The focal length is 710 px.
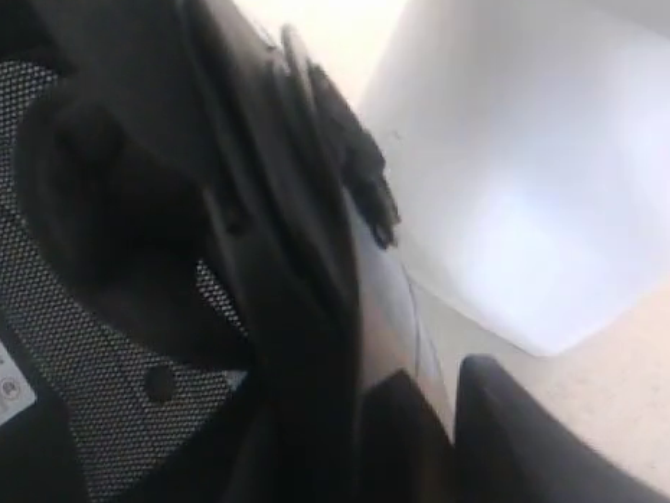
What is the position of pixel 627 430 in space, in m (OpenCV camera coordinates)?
(0.114, 0.070, 0.273)

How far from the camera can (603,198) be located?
24.4 cm

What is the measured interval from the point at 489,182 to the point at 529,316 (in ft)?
0.177

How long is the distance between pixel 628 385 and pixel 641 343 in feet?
0.061

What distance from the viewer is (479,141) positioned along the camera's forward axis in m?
0.249

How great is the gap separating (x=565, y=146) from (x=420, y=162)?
0.179 ft

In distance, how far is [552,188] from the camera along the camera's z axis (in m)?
0.246

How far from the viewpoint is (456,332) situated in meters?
0.297

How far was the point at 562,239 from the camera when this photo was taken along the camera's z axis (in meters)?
0.254

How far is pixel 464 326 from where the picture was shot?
29.7 centimetres

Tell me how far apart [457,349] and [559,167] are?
9.1 cm

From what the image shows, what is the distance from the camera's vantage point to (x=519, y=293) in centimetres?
26.3

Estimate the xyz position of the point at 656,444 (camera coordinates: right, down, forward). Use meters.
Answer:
(0.124, 0.074, 0.269)

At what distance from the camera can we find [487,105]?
0.793 feet
